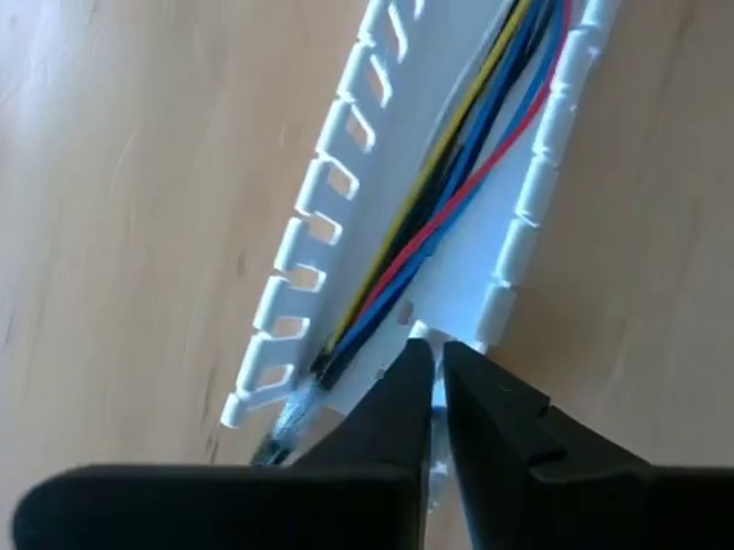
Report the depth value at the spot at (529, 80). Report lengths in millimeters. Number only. 145
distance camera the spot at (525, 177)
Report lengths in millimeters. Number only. 144
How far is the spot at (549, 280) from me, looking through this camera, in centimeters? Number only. 14.1
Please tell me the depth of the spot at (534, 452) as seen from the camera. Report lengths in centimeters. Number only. 5.9
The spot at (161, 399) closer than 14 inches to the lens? Yes.
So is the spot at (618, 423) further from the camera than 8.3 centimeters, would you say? Yes.
